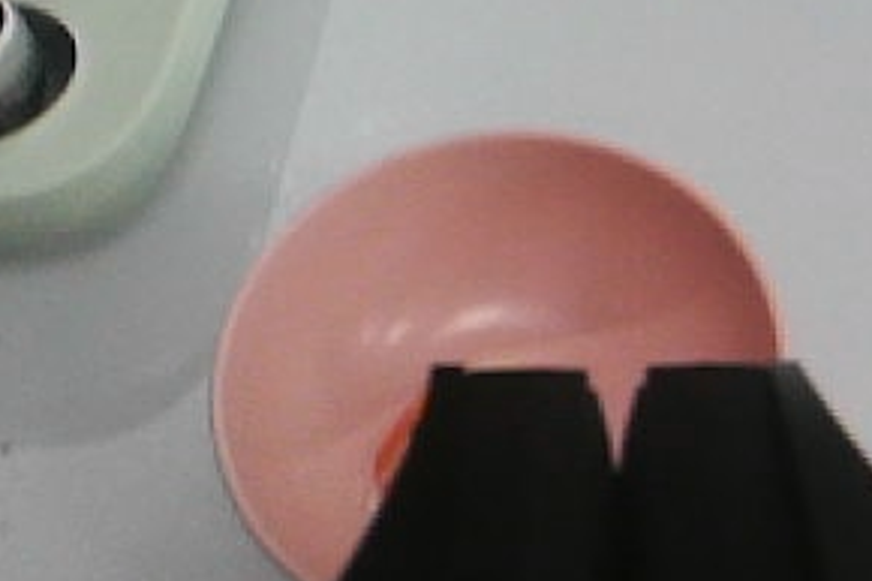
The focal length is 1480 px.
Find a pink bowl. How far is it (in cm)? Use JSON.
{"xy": [515, 248], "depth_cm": 40.0}
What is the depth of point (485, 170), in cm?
39.0
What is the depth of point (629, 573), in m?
0.091
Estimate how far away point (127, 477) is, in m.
0.394
